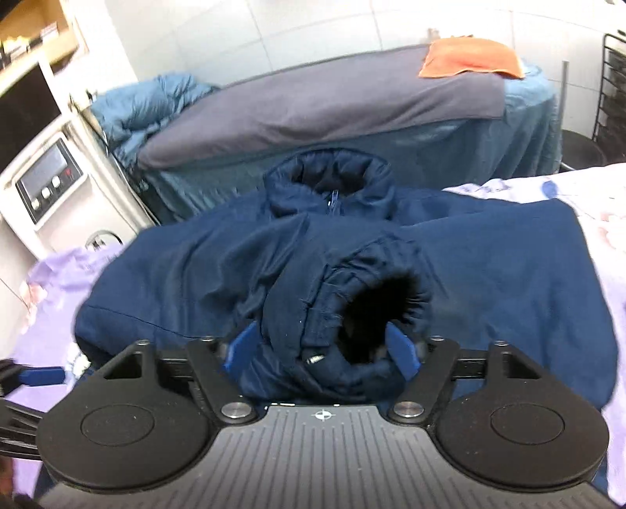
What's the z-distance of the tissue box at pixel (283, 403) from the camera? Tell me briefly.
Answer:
This photo doesn't show any tissue box.
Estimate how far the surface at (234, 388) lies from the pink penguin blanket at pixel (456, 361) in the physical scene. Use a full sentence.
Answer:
I don't see any pink penguin blanket in this image.
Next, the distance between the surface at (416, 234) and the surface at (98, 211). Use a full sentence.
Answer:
The vector from the surface at (416, 234) to the surface at (98, 211) has a length of 865 millimeters.
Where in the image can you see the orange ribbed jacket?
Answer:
I can't see the orange ribbed jacket here.
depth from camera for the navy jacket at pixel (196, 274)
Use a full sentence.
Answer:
Looking through the camera, the navy jacket at pixel (196, 274) is about 260 millimeters away.
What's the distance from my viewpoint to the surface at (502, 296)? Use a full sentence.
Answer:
The camera sees the surface at (502, 296) at a depth of 188 millimeters.
